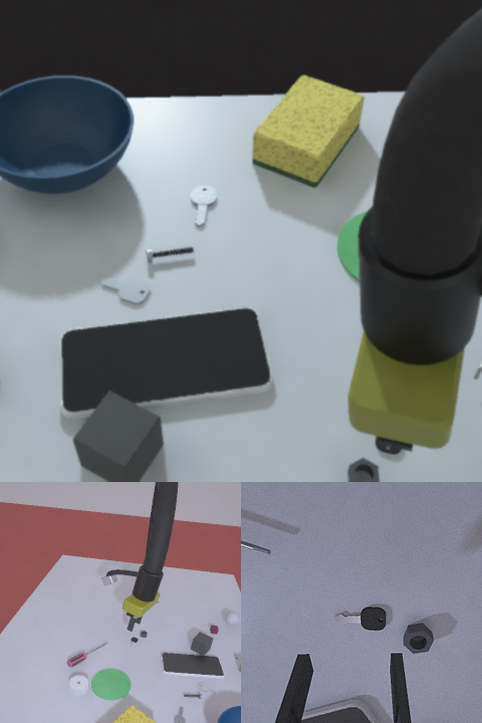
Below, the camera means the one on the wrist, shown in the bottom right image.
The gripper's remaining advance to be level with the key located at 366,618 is 1.9 inches.
